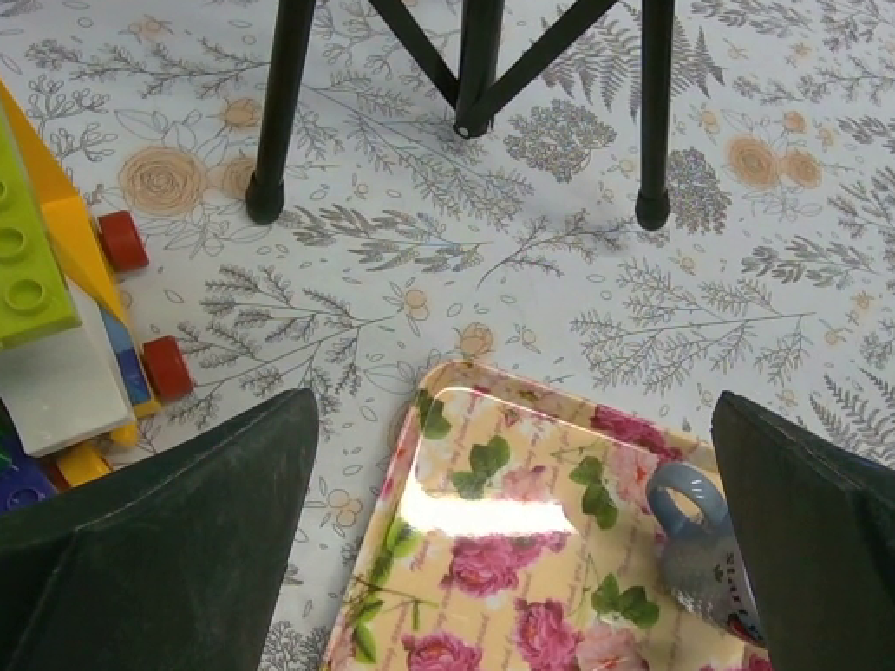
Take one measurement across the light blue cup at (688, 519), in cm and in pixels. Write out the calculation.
True span ≈ 7.1 cm
Edge pixels: (672, 463), (718, 624)
Span in pixels = sqrt((718 - 672)^2 + (624 - 463)^2) = 167 px
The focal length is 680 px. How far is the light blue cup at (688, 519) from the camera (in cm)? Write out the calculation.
Depth = focal length * true span / span in pixels = 680 * 7.1 / 167 = 28.9 cm
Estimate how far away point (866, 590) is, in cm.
8.5
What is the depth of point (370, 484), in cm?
32.1
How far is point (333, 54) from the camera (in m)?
0.39
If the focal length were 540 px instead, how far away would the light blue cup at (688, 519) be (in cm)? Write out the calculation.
Depth = focal length * true span / span in pixels = 540 * 7.1 / 167 = 23.0 cm
